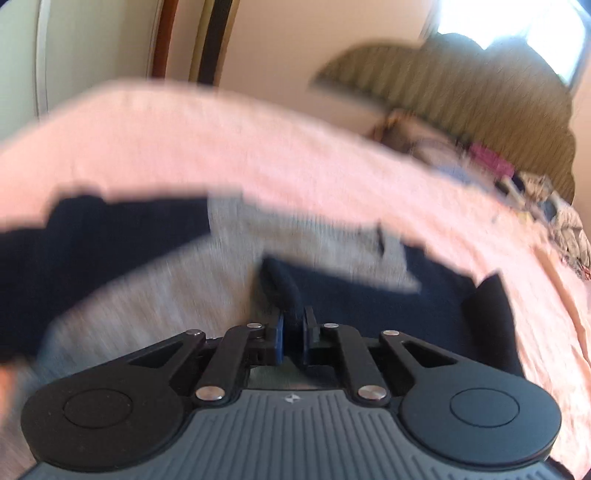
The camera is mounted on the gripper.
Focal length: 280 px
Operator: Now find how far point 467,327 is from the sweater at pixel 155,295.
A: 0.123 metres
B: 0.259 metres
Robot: B
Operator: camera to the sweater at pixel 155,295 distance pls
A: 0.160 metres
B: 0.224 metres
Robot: A
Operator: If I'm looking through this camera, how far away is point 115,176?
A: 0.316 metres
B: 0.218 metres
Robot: B
